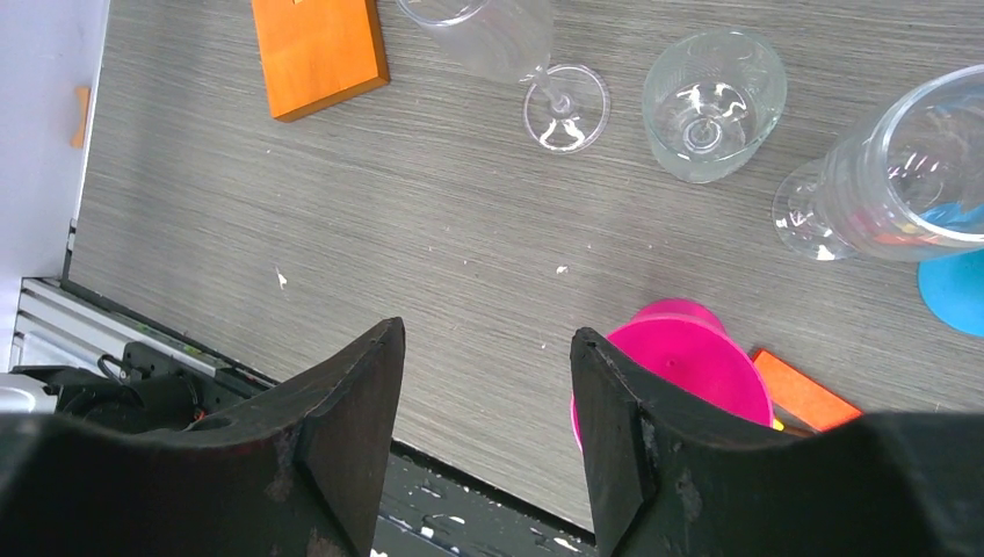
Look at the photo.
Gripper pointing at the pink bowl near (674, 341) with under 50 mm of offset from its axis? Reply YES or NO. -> NO.
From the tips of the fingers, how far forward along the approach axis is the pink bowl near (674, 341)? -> 0.035 m.
